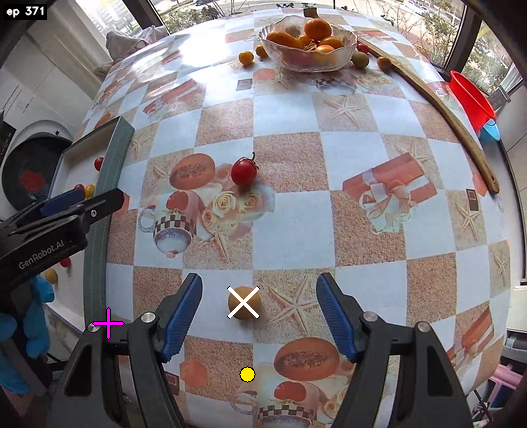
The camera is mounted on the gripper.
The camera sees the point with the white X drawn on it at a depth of 13.6 cm.
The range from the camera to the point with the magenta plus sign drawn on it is 17.6 cm.
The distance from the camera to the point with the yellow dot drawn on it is 13.8 cm.
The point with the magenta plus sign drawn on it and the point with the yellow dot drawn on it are 18.0 cm apart.
